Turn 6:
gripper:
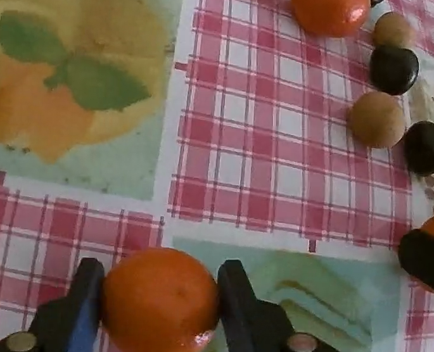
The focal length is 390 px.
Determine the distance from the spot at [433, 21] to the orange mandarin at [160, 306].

Estimated: 25.4cm.

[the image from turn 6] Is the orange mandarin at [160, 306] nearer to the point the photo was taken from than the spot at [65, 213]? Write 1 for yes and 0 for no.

1

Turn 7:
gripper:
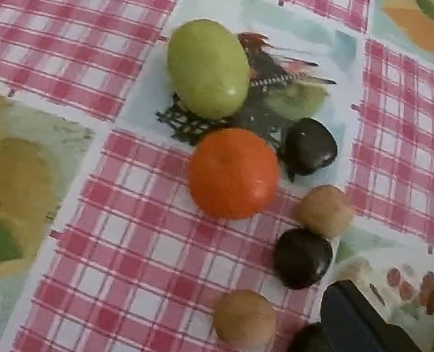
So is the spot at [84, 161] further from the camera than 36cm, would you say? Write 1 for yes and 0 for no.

0

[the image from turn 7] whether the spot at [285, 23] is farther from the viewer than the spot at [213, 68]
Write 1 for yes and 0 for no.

1

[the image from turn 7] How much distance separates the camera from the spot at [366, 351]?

I'd say 8.4cm.

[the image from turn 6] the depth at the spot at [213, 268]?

13.7cm.

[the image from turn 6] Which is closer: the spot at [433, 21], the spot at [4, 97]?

the spot at [4, 97]

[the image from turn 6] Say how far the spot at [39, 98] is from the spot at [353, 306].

Estimated: 15.2cm.

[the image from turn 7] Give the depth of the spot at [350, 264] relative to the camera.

Its depth is about 18.1cm.

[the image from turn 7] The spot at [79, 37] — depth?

Looks like 20.2cm.

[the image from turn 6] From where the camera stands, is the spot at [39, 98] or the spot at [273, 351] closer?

The spot at [273, 351] is nearer.

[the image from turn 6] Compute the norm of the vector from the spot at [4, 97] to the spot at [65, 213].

I get 5.0cm.

